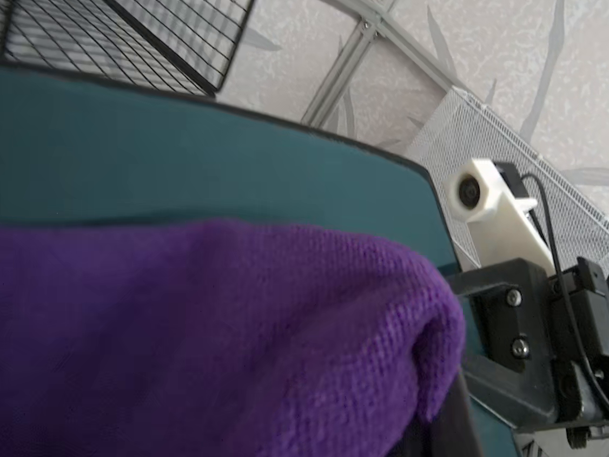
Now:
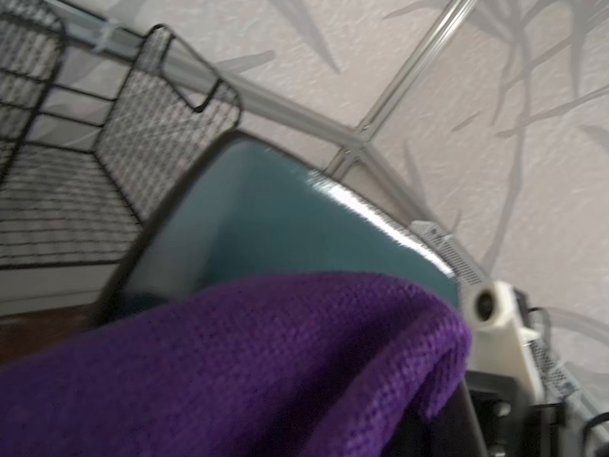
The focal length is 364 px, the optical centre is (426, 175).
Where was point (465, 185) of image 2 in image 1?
[499, 51]
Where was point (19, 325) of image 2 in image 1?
hidden
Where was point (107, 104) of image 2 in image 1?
out of view
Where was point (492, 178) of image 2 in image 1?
[530, 40]
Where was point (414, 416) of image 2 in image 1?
on the gripper
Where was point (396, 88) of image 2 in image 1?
out of view
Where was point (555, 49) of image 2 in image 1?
out of view
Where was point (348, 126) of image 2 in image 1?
out of view
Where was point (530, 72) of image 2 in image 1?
out of view
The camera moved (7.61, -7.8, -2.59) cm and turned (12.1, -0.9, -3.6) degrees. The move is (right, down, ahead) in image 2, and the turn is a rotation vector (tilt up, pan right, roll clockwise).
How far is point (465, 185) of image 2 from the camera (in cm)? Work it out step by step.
In image 1: (499, 51)
Lens distortion: small, but non-square pixels can throw off triangulation
Estimated depth ≈ 70.9 cm
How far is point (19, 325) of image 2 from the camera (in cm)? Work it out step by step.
In image 1: hidden, so can't triangulate
Estimated depth ≈ 46.3 cm
